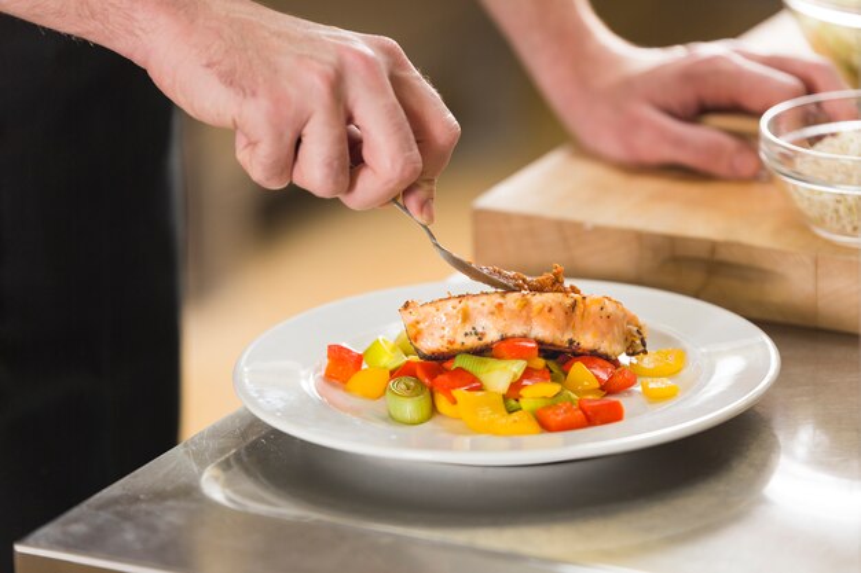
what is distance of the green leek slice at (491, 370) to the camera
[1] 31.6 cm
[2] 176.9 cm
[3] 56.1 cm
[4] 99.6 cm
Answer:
[4]
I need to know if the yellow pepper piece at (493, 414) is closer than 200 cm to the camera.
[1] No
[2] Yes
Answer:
[2]
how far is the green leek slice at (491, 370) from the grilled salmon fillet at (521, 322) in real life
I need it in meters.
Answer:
0.031 m
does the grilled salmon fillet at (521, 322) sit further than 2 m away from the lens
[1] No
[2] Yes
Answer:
[1]
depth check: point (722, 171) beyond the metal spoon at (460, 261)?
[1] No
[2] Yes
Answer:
[2]
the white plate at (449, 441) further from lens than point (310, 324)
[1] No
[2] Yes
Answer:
[1]
